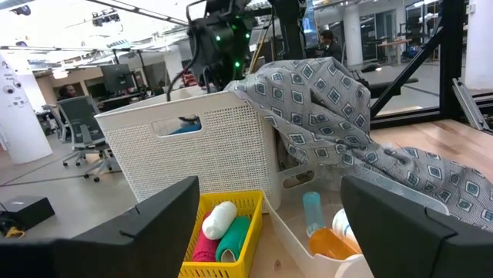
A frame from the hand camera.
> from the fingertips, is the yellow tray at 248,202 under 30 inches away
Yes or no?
Yes.
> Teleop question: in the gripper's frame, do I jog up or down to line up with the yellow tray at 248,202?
Down.
